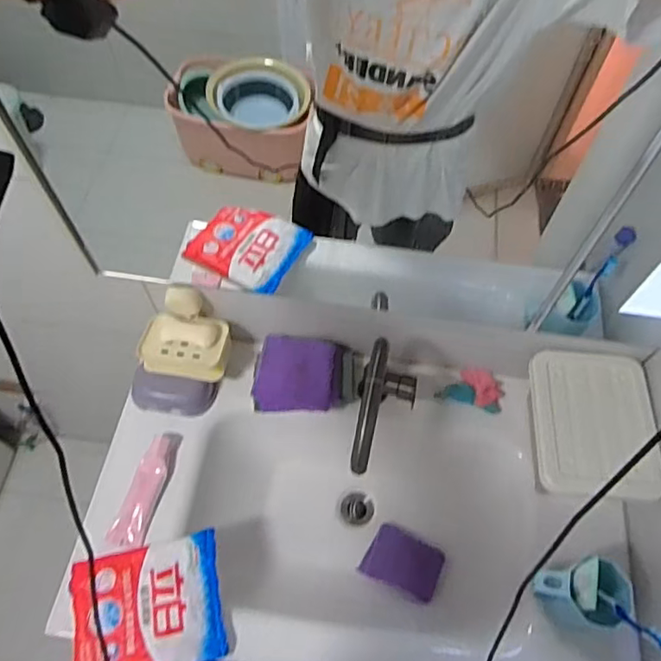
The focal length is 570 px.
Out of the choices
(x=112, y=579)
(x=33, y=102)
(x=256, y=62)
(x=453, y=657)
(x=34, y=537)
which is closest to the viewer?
(x=112, y=579)

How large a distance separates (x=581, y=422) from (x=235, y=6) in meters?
1.890

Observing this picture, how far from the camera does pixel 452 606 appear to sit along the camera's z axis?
93.0 centimetres

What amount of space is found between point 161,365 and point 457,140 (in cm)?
61.4

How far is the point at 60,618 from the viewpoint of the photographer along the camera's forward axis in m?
0.836

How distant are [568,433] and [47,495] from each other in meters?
1.572

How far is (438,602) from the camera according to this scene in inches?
37.04

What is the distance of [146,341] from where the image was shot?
90.8 centimetres

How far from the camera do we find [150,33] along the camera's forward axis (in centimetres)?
198.7

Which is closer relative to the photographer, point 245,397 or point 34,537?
point 245,397

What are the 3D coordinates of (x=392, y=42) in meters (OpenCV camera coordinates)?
(0.085, -0.392, 0.754)

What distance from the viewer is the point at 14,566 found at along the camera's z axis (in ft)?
5.578

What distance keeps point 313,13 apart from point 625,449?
756mm

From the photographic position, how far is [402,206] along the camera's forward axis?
103.9cm

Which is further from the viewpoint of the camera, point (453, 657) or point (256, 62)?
point (256, 62)

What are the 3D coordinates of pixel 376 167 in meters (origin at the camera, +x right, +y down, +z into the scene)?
(0.080, -0.286, 0.980)

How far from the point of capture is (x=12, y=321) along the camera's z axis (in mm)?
1307

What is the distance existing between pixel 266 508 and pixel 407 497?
0.244 meters

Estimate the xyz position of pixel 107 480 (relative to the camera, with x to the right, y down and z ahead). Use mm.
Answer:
(-354, 238, 921)

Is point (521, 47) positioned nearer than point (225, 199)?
Yes

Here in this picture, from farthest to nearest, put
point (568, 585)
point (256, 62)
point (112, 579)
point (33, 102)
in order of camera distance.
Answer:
point (33, 102)
point (256, 62)
point (112, 579)
point (568, 585)

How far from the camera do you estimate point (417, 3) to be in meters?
0.706

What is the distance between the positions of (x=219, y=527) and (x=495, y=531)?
44.8 cm
